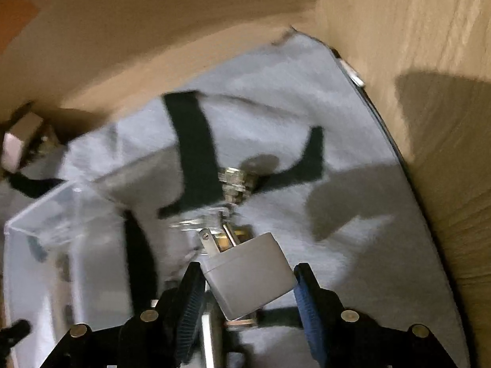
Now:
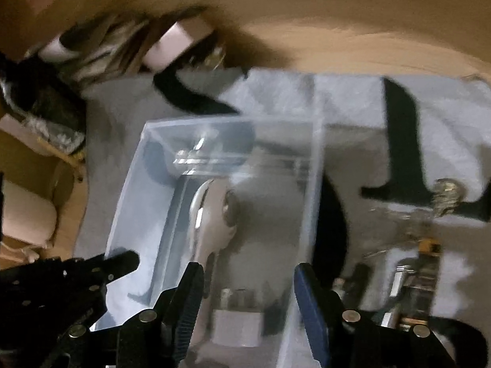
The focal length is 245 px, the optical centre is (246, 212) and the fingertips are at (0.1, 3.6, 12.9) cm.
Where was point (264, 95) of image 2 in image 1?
[82, 160]
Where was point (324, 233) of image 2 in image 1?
[135, 265]
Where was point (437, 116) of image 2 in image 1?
[231, 99]
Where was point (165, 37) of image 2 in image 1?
[6, 144]
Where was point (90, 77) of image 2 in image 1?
out of view
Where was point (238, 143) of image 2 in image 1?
[71, 210]
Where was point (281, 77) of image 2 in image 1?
[90, 139]
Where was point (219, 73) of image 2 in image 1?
[50, 156]
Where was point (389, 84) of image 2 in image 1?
[170, 98]
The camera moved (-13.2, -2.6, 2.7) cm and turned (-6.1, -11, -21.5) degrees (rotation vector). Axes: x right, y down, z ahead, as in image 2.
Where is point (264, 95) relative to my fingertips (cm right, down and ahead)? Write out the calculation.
Same point in image 1: (82, 160)
Lens distortion: too large to triangulate
Depth by eye: about 24.3 cm
Right of the camera: about 2.0 cm
Down from the camera: about -12.6 cm
Offset = (right, down, depth) - fingertips = (2.0, -12.6, 24.3) - (0.1, 3.6, 12.9) = (1.9, -16.2, 11.4) cm
Would closing now pinch that exact spot? no
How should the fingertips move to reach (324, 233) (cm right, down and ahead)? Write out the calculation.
Same point in image 1: (135, 265)
Lens distortion: too large to triangulate
Depth by eye: about 19.7 cm
Right of the camera: about 6.6 cm
Down from the camera: about 1.8 cm
Offset = (right, down, depth) - fingertips = (6.6, 1.8, 19.7) - (0.1, 3.6, 12.9) = (6.5, -1.8, 6.8) cm
Would closing now pinch that exact spot? no
